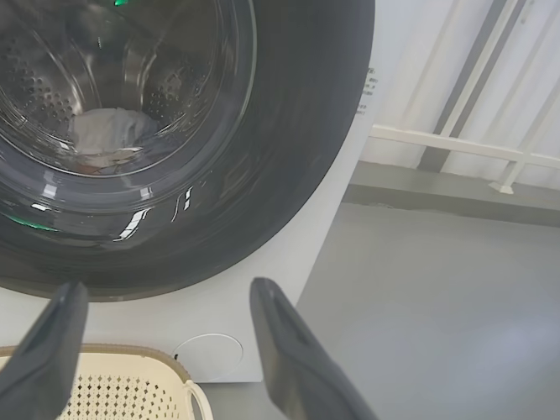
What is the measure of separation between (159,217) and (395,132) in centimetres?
111.9

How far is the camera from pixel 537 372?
0.888 m

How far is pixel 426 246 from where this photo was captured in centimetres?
122.9

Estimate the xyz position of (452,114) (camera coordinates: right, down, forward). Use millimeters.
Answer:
(515, -293, 1412)

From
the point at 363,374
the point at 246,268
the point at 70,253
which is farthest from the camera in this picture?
the point at 363,374

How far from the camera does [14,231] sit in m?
0.336

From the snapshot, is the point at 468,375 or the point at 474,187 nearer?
the point at 468,375

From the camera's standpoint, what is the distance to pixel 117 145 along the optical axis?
499 mm

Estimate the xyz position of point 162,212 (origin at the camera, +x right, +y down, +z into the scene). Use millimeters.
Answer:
(-116, 2, 400)

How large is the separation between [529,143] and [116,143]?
53.94 inches

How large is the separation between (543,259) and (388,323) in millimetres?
721

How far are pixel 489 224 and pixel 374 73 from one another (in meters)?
1.214

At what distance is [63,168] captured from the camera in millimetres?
392

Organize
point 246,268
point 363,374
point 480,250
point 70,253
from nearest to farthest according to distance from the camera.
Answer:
point 70,253 → point 246,268 → point 363,374 → point 480,250

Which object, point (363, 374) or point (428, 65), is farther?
point (428, 65)

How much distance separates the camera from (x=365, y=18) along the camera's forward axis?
1.117ft

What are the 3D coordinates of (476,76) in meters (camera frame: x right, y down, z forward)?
(0.552, -0.385, 1.332)

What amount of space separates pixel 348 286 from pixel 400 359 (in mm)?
198

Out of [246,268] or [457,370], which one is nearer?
[246,268]

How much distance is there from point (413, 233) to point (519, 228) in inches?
18.16

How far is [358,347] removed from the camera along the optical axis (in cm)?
78.9

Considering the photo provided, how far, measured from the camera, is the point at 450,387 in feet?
2.540

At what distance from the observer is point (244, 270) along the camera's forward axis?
49.4 cm
